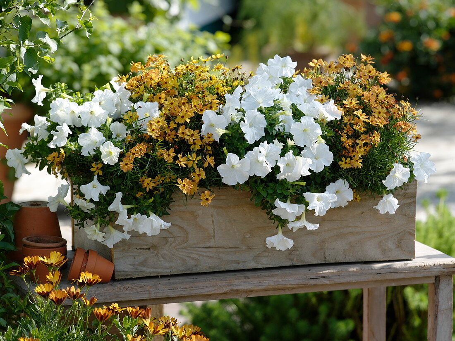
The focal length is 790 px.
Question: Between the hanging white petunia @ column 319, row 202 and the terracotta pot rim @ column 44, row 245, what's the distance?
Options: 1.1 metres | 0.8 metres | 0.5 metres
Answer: 0.5 metres

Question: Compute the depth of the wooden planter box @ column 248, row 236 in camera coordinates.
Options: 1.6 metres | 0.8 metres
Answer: 1.6 metres

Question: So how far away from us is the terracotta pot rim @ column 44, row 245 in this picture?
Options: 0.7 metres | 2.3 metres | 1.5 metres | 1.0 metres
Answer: 1.5 metres

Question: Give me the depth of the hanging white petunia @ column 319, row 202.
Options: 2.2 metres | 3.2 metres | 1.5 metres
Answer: 1.5 metres

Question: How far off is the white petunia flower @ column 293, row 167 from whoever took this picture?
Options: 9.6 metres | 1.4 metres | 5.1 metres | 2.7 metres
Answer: 1.4 metres

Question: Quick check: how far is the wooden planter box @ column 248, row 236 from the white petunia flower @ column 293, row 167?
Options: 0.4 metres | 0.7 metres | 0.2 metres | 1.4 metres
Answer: 0.2 metres

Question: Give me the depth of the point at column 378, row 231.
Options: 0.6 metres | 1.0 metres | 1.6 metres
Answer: 1.6 metres

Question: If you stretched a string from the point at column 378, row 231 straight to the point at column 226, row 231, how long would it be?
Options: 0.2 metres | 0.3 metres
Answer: 0.3 metres

